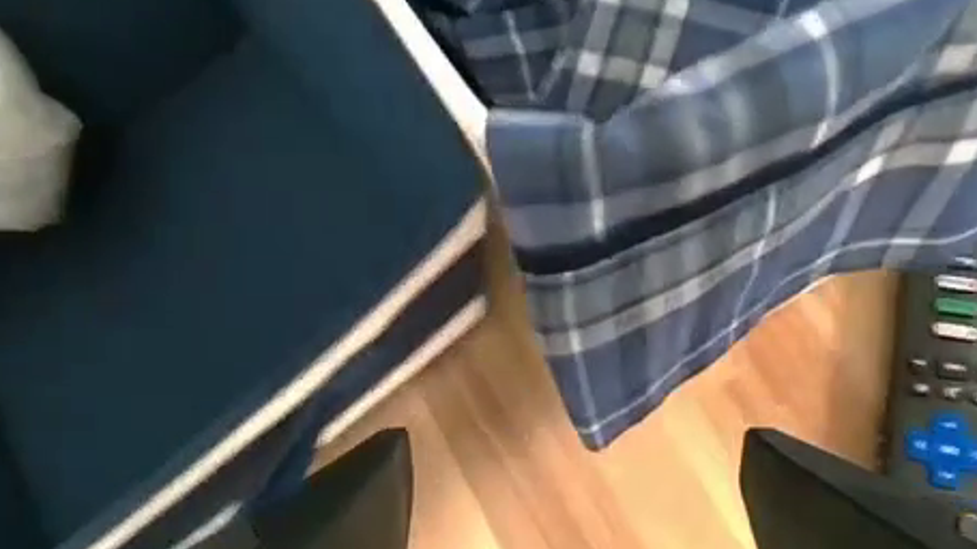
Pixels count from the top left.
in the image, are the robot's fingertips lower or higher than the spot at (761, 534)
In the image, the robot's fingertips appear higher than the spot at (761, 534).
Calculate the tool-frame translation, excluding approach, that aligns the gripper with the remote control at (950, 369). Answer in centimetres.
Go 16.4cm to the right and 5.3cm down.
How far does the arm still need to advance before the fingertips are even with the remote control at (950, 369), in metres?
Approximately 0.159m.
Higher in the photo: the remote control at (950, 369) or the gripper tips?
The remote control at (950, 369) is higher in the photo.
